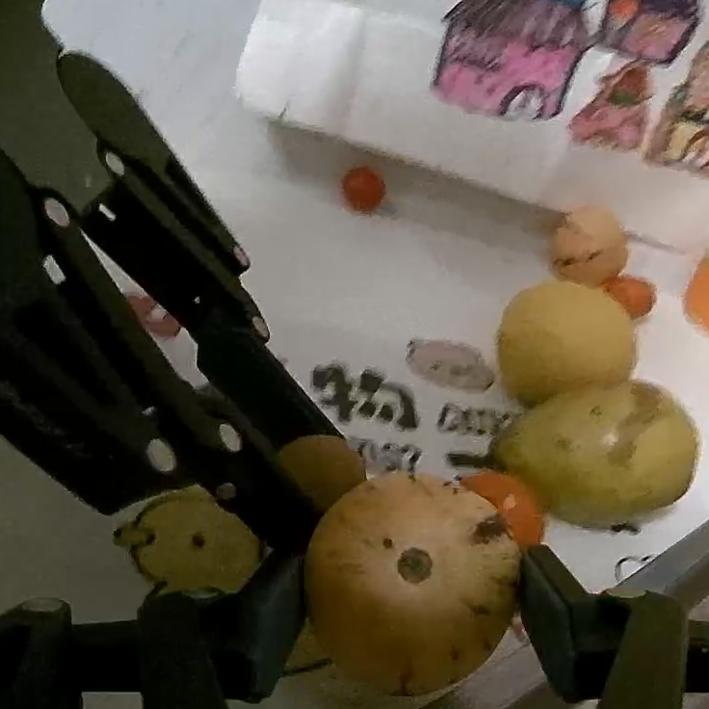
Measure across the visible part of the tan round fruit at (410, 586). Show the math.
True size ≈ 4.5 cm
Edges: (400, 694), (422, 475)
Size in pixels = √((422 - 400)² + (694 - 475)²) = 220 px
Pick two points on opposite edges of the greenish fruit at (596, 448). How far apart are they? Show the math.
True size ≈ 4.9 cm
Edges: (575, 391), (624, 522)
Size in pixels = √((624 - 575)² + (522 - 391)²) = 140 px
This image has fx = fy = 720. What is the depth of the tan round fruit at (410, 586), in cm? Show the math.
Distance = focal length × true size / size in pixels = 720 × 4.5 / 220 = 14.7 cm
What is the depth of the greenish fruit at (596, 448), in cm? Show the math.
Distance = focal length × true size / size in pixels = 720 × 4.9 / 140 = 25.2 cm
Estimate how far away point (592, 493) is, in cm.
23.6
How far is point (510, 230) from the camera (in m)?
0.426
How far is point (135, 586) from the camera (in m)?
0.179
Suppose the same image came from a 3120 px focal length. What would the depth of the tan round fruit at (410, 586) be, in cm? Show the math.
Distance = focal length × true size / size in pixels = 3120 × 4.5 / 220 = 63.8 cm
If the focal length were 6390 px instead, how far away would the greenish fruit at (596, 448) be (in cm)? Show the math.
Distance = focal length × true size / size in pixels = 6390 × 4.9 / 140 = 223.7 cm
